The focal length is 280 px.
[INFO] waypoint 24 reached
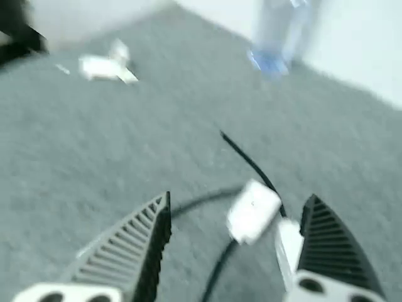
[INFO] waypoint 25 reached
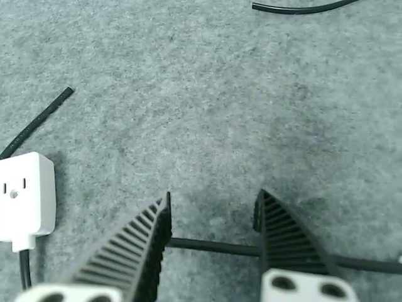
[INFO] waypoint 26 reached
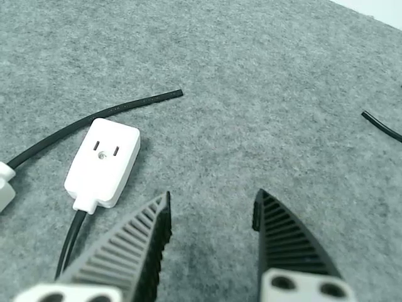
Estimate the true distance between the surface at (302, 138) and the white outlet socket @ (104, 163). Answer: Estimated: 0.147 m.
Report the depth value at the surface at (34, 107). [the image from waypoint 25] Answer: The camera is 0.211 m from the surface at (34, 107).
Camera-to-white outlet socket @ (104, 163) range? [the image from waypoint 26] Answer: Depth: 0.160 m.
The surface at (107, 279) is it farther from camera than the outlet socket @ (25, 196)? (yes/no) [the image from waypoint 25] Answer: No.
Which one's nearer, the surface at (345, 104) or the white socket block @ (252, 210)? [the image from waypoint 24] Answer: The white socket block @ (252, 210).
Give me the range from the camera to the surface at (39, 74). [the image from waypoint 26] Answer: Approximately 0.208 m.
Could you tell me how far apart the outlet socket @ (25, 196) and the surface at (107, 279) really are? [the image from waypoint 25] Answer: 0.112 m
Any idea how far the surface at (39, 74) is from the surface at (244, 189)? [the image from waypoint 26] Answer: Around 0.169 m.
